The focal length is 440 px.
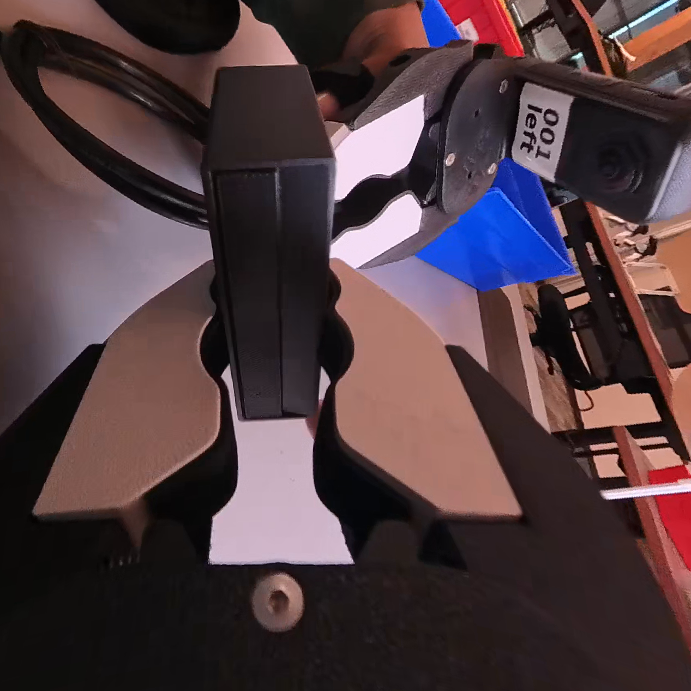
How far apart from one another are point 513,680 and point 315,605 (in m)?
0.02

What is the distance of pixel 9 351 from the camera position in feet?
0.41

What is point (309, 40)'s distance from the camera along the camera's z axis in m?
0.23

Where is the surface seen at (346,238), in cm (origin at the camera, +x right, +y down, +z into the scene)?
(-0.1, -4.6, 18.2)

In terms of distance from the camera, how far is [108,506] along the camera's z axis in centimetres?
6.2

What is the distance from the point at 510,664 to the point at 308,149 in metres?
0.07

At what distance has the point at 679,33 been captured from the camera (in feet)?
11.91

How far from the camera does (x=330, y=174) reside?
7.3 centimetres

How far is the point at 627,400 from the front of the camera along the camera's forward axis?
13.815 ft

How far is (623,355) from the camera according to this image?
69.36 inches

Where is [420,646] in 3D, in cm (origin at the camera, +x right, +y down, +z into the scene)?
(0.7, 3.1, 5.2)

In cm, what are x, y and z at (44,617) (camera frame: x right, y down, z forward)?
(-3.4, 3.0, 4.8)

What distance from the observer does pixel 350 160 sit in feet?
0.53

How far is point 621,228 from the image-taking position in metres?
2.32

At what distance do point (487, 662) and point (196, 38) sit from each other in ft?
0.95
